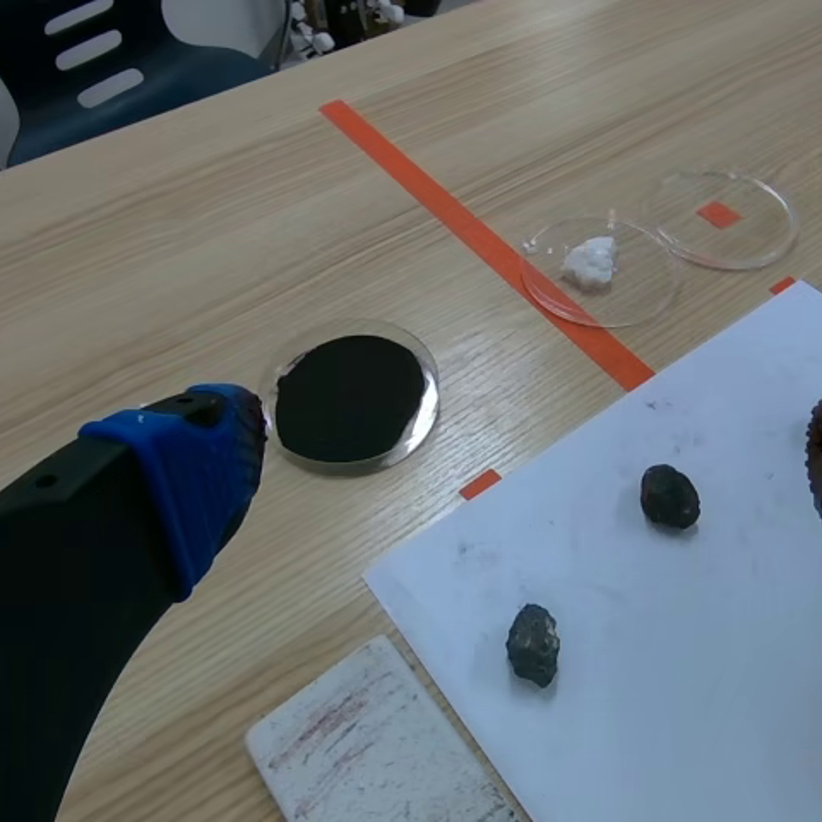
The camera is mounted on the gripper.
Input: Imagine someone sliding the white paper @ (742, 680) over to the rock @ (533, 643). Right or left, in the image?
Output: Left
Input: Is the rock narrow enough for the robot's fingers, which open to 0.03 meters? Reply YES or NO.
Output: YES
